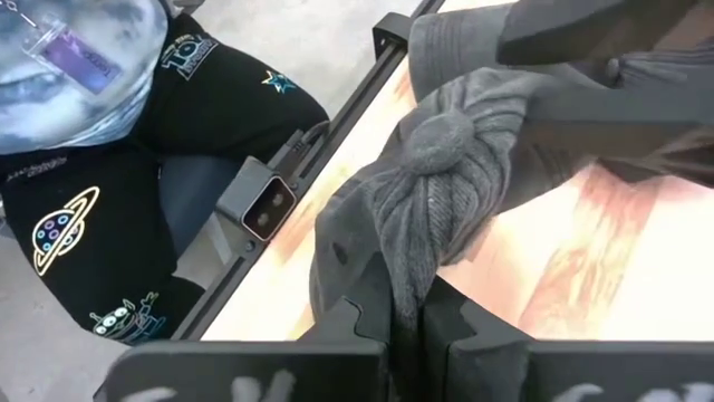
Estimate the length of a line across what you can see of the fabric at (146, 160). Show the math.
Physical size ≈ 53.4 cm
Edge pixels: (52, 292), (228, 47)
Size in the image = √((228 - 52)² + (292 - 47)²) = 302 px
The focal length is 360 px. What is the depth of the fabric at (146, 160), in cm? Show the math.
Distance from the camera = focal length · physical size / size in the image = 360 · 53.4 / 302 = 63.7 cm
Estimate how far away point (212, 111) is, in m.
0.685
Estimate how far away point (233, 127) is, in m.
0.704
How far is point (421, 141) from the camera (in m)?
0.091
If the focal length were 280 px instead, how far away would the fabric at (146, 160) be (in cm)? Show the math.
Distance from the camera = focal length · physical size / size in the image = 280 · 53.4 / 302 = 49.5 cm
